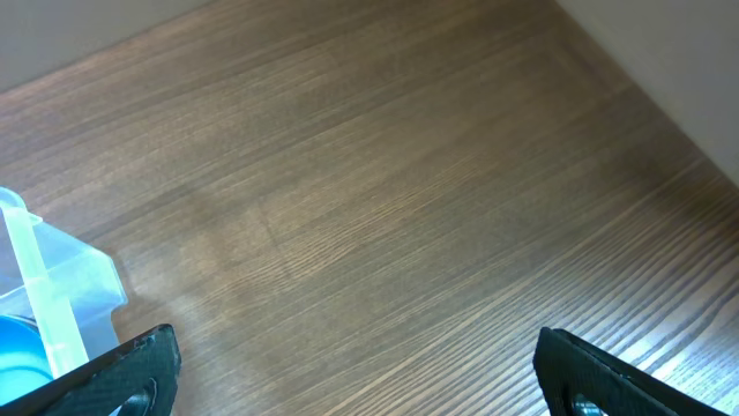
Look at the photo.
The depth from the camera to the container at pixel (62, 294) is 272 mm.
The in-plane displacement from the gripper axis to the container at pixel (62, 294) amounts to 224 mm to the left and 100 mm down.
